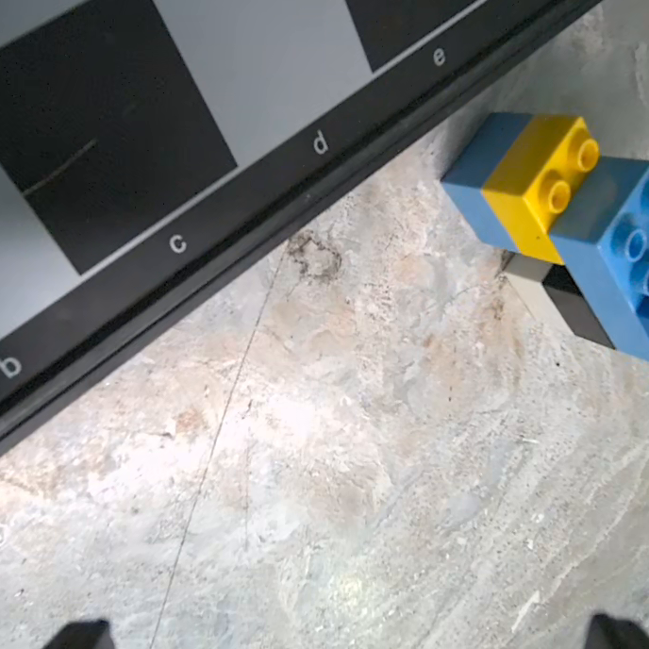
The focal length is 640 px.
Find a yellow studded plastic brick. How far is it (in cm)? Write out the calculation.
Position in the image: (529, 191)
Opposite edges: (497, 166), (573, 193)
Apparent size = √((573 - 497)² + (193 - 166)²) = 81 px
Actual size ≈ 2.5 cm
Depth = focal length · actual size / apparent size = 640 · 2.5 / 81 = 19.8 cm
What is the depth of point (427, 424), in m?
0.245
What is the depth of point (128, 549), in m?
0.191
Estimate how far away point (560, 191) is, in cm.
20.2
